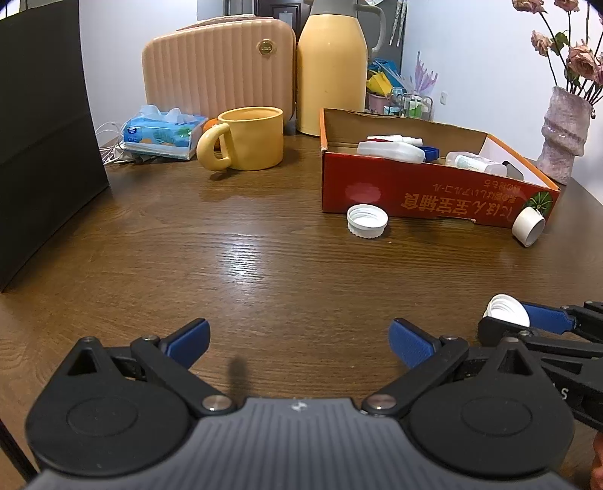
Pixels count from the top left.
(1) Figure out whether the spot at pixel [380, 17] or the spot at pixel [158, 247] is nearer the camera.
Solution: The spot at pixel [158, 247]
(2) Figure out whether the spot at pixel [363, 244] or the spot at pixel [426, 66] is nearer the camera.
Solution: The spot at pixel [363, 244]
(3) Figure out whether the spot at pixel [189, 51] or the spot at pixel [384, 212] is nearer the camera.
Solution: The spot at pixel [384, 212]
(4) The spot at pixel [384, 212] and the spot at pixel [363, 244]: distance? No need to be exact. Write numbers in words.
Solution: Six centimetres
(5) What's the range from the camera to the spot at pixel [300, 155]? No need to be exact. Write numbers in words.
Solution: Forty-three centimetres
